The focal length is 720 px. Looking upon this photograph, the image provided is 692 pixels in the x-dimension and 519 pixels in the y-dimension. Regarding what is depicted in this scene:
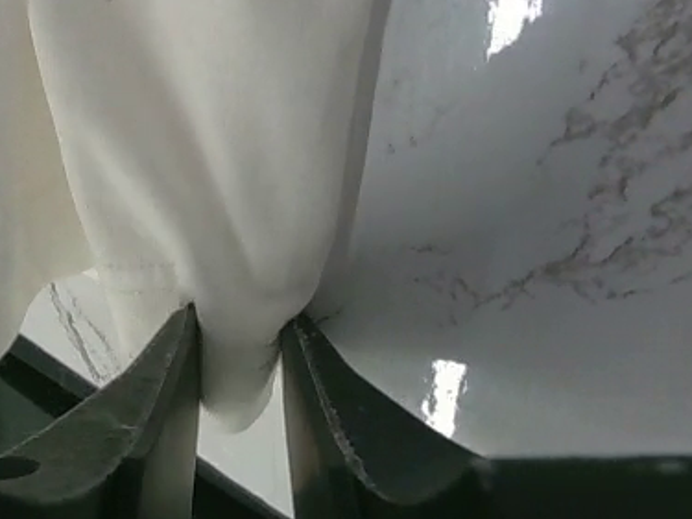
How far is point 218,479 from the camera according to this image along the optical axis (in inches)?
8.36

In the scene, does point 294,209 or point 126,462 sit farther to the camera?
point 294,209

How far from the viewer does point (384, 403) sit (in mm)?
97

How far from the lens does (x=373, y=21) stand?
0.10 m

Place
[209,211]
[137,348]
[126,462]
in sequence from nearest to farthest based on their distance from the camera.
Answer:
[126,462], [209,211], [137,348]

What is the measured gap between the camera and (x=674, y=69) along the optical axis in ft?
0.29

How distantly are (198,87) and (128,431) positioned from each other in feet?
0.20

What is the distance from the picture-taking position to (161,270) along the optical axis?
14.1cm

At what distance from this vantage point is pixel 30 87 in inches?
5.06

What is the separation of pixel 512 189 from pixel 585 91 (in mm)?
18

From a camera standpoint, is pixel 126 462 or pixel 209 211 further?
pixel 209 211

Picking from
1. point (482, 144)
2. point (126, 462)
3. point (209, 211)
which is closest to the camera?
point (126, 462)

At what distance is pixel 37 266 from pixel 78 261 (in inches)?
0.41

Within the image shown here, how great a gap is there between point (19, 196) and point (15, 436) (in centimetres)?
19.6

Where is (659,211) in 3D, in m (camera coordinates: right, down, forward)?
(0.040, -0.006, 0.098)

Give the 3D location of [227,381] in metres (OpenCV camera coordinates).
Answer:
(-0.025, 0.025, 0.148)

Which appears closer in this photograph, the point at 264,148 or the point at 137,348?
the point at 264,148

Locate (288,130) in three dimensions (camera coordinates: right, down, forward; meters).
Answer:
(-0.009, -0.021, 0.116)

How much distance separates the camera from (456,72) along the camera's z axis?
103mm

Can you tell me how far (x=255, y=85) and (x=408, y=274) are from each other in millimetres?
42

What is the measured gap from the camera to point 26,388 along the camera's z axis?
26.6 centimetres

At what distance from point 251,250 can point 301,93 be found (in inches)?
1.29

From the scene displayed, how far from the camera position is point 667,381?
0.11 metres
